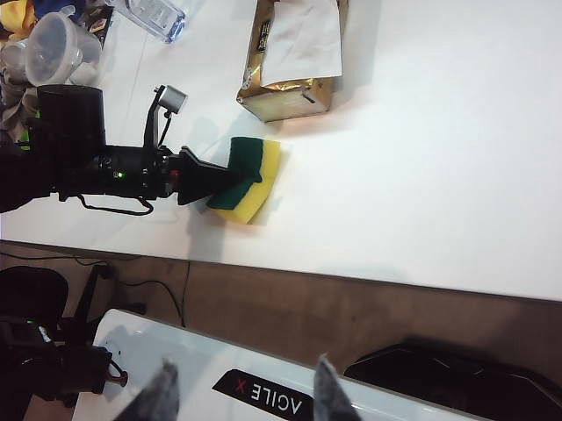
How far the fingers are from the sponge @ x=255, y=157 (centimeters)?
38
Tell me how far into the scene the tissue pack sits, measured from the camera. Answer in centimeters.
43
Please check if the fingers are aligned to the tissue pack within 3 centimetres.
no
